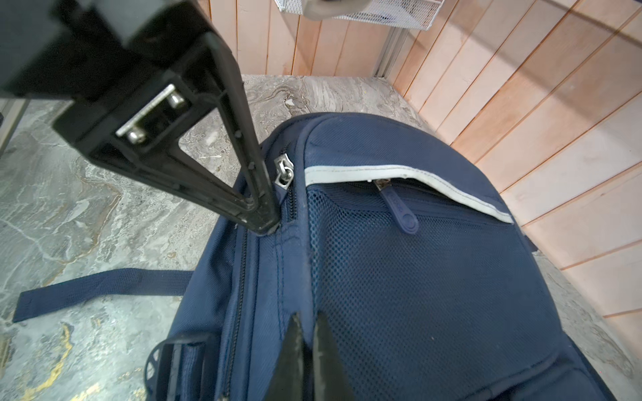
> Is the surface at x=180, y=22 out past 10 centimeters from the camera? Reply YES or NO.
NO
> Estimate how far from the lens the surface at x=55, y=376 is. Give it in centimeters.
17.8 centimeters
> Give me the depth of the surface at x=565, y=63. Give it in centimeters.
34.3 centimeters
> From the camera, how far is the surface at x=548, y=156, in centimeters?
37.0 centimeters
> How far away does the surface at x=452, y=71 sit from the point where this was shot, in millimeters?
490 millimeters
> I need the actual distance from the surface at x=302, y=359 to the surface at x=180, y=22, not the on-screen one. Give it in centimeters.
9.8 centimeters
